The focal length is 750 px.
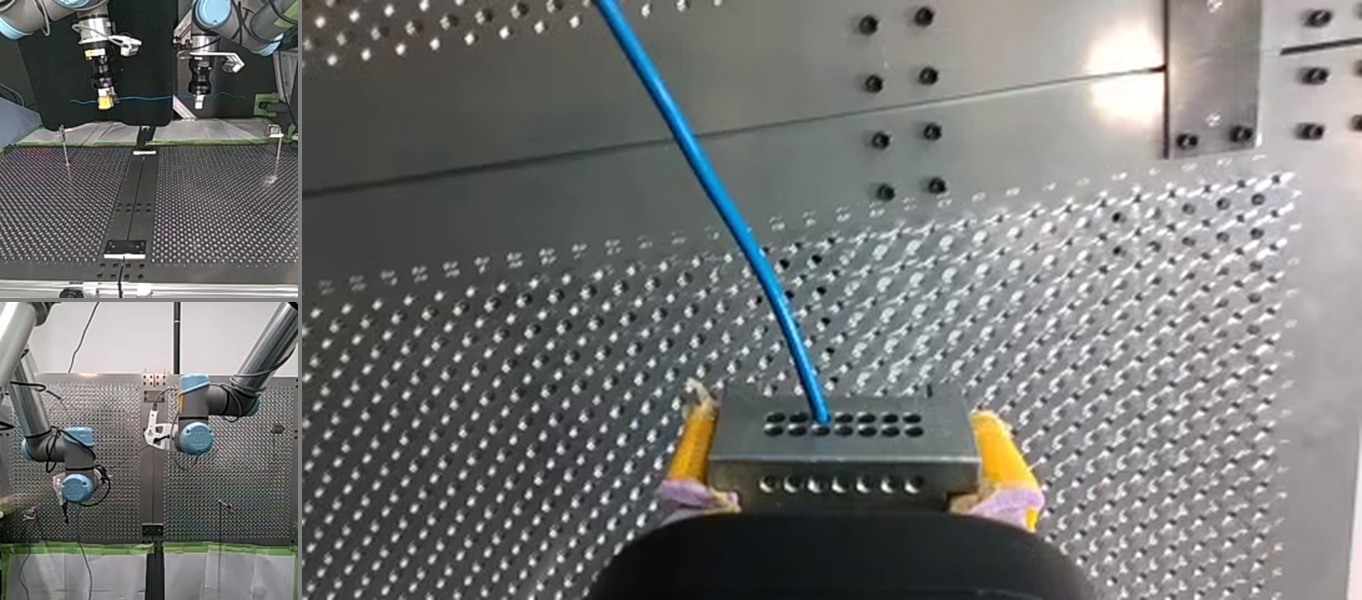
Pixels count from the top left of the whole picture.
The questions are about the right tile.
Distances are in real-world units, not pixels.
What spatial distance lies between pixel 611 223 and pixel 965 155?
212mm

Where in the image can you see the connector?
[840, 450]

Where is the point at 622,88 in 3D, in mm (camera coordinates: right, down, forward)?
(-119, -130, 424)

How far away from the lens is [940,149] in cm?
43.2

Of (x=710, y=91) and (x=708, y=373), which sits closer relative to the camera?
(x=710, y=91)

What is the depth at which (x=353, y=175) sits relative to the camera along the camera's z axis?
44.1 cm

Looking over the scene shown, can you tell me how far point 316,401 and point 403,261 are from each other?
0.386ft

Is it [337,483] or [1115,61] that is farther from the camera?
[337,483]

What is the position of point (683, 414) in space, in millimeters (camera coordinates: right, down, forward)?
(-98, 60, 486)

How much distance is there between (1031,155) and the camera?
43.3 centimetres

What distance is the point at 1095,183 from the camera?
0.438 metres

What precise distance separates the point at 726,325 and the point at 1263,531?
383mm

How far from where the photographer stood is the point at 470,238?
452 mm

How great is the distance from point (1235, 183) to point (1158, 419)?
0.496ft

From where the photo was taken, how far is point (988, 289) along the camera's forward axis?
1.501ft

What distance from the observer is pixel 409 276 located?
1.506ft

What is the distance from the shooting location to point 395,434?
49.1 centimetres

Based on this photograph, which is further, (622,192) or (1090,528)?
(1090,528)
